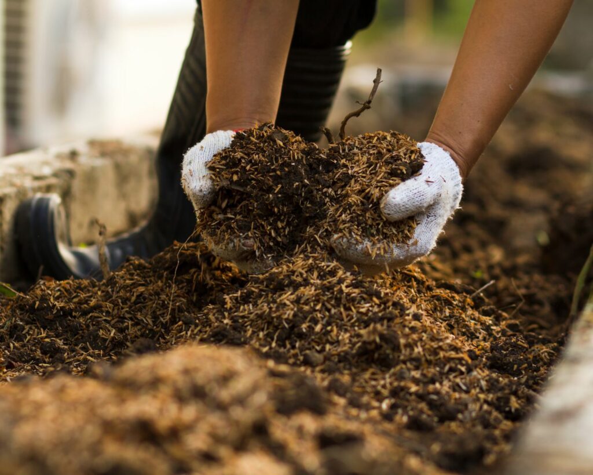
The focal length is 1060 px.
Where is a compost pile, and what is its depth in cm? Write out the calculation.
Pixel: (306, 191)
Edges: (199, 213), (421, 166)
Size in the image = sqrt((421 - 199)^2 + (213 - 166)^2) = 227 px
Physical size: about 19.6 cm
Distance from the camera = focal length * physical size / size in the image = 1060 * 19.6 / 227 = 91.5 cm
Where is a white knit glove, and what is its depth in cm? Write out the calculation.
Pixel: (206, 194)
Edges: (198, 143), (240, 268)
Size in the image = sqrt((240 - 198)^2 + (268 - 143)^2) = 132 px
Physical size: about 11.5 cm
Distance from the camera = focal length * physical size / size in the image = 1060 * 11.5 / 132 = 92.3 cm
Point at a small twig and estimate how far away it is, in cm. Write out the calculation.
Pixel: (362, 105)
Edges: (340, 138), (380, 68)
Size in the image = sqrt((380 - 340)^2 + (138 - 68)^2) = 81 px
Physical size: about 7.2 cm
Distance from the camera = focal length * physical size / size in the image = 1060 * 7.2 / 81 = 94.2 cm
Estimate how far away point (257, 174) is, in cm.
91.1
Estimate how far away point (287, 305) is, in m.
0.844
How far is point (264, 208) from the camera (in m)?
0.914
